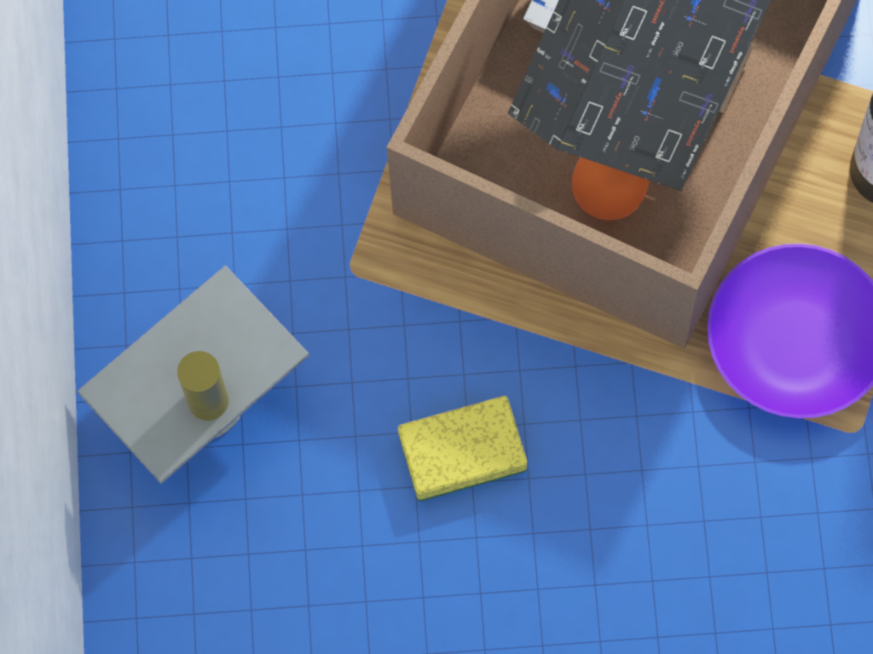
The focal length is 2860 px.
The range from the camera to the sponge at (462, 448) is 2.56 m.
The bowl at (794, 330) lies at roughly 2.62 m from the camera.
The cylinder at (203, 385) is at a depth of 2.44 m.
